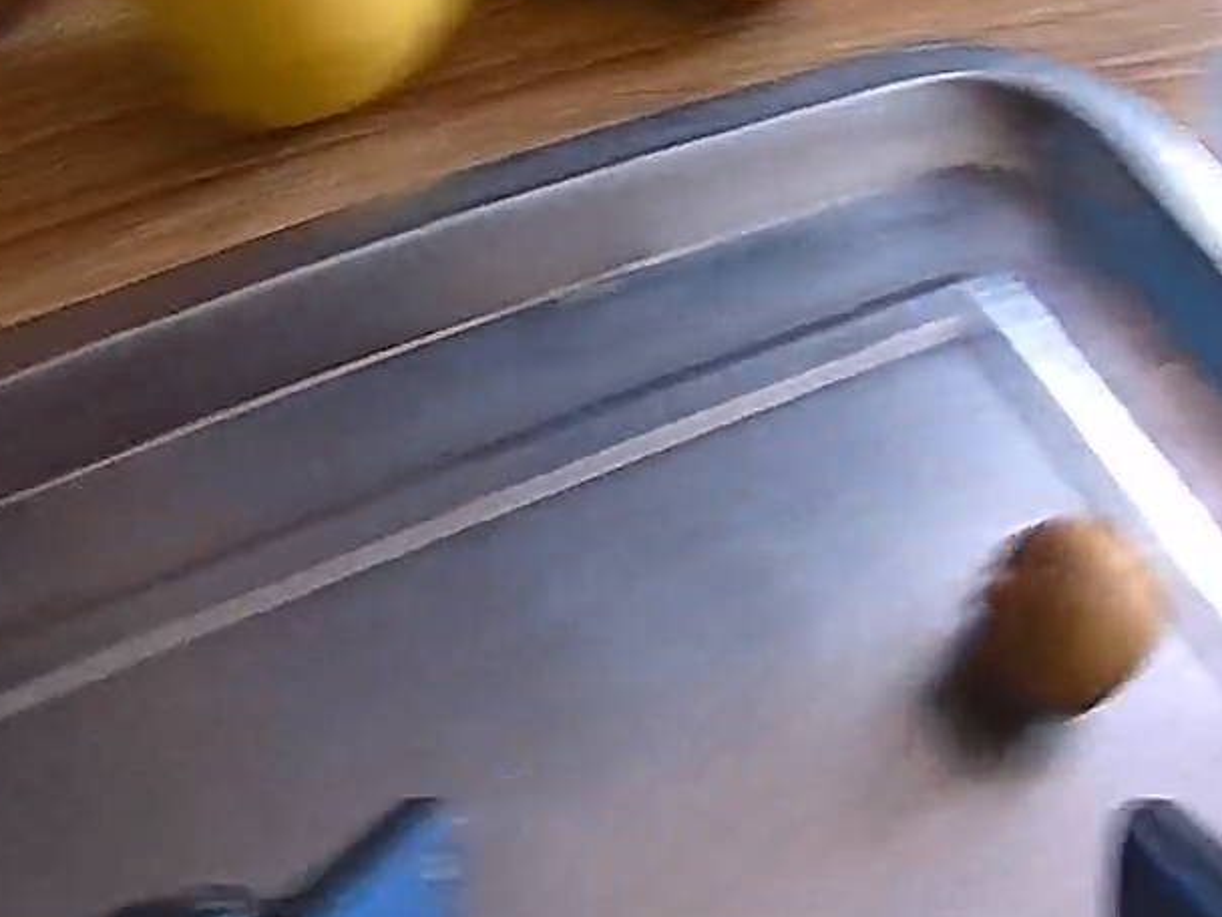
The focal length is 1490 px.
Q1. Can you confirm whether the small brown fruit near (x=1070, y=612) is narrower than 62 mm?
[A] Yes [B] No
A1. [A]

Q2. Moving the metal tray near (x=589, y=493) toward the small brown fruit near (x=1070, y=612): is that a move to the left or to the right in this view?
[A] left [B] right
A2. [B]

